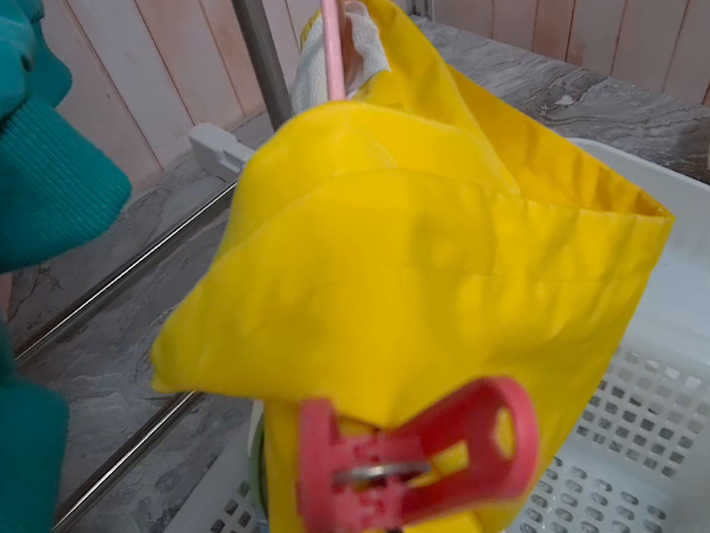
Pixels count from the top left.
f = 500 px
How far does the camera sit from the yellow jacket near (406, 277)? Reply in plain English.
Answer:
From the lens, the yellow jacket near (406, 277) is about 4 in away.
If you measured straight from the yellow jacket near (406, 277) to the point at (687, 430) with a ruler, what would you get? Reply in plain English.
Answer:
Taking depth into account, the yellow jacket near (406, 277) and the point at (687, 430) are 10 in apart.
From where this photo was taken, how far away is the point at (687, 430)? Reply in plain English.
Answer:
The point at (687, 430) lies at roughly 11 in from the camera.
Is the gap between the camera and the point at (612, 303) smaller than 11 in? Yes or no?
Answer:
Yes
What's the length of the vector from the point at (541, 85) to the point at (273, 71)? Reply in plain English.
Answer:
The real-world distance between the point at (541, 85) and the point at (273, 71) is approximately 15 in.
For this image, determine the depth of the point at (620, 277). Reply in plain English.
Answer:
In camera coordinates, the point at (620, 277) has a depth of 5 in.
